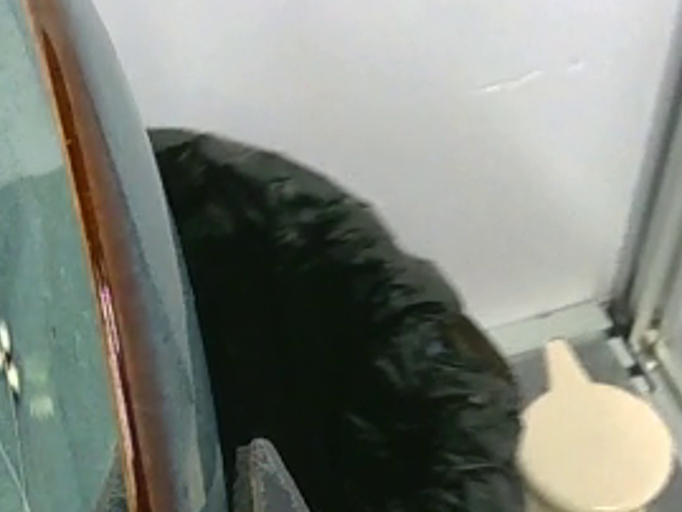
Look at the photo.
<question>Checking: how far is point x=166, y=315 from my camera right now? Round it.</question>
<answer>10 cm, roughly.</answer>
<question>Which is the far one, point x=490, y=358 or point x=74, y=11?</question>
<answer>It would be point x=490, y=358.</answer>
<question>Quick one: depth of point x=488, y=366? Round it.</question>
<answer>Around 26 cm.</answer>
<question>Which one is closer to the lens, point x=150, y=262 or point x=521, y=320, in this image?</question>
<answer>Point x=150, y=262 is nearer the lens.</answer>
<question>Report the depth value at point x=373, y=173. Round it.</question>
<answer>Around 50 cm.</answer>
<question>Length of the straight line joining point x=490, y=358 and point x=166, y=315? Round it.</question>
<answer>Just about 18 cm.</answer>
